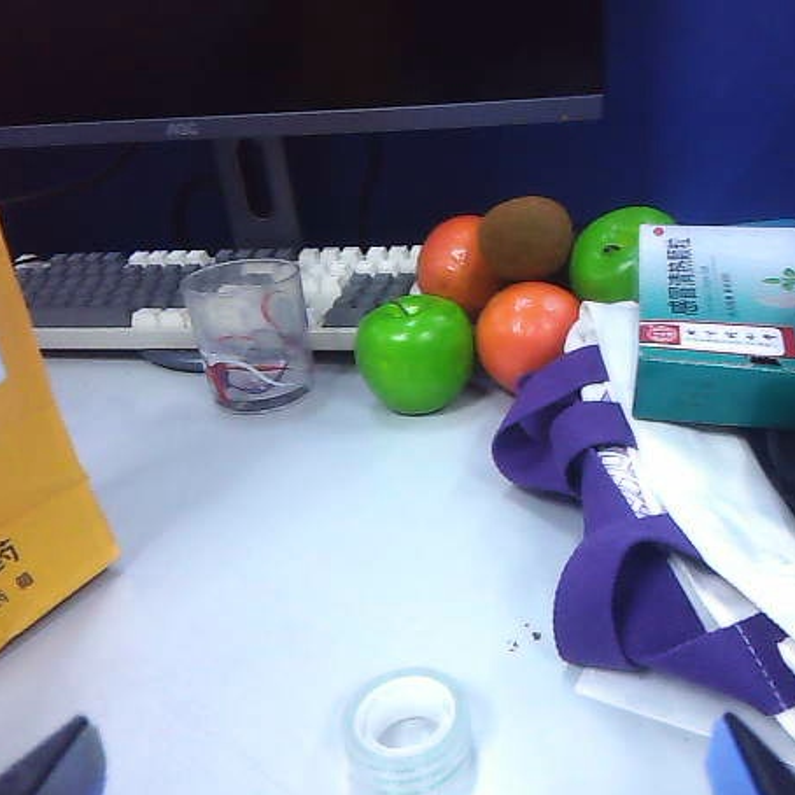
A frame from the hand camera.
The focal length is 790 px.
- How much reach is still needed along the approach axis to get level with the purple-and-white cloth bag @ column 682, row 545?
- Roughly 6.7 in.
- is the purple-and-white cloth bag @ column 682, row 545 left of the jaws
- No.
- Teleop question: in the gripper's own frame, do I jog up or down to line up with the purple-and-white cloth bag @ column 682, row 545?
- Down.
